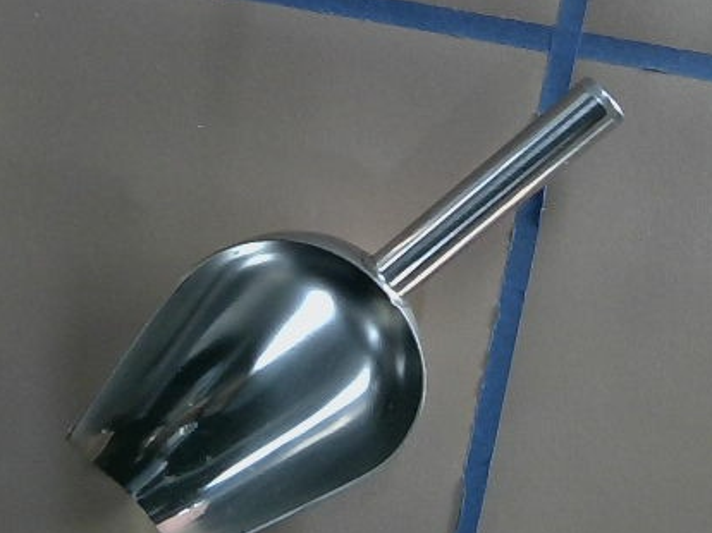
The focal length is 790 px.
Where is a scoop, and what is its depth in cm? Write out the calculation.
Location: (270, 384)
Endpoints: (141, 506), (586, 81)
Apparent span = √((586 - 141)² + (506 - 81)²) = 615 px
Physical span ≈ 23.5 cm
Distance from the camera = focal length × physical span / apparent span = 790 × 23.5 / 615 = 30.2 cm
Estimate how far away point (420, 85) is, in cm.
31.0
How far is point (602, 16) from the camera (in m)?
0.305
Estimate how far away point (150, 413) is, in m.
0.303
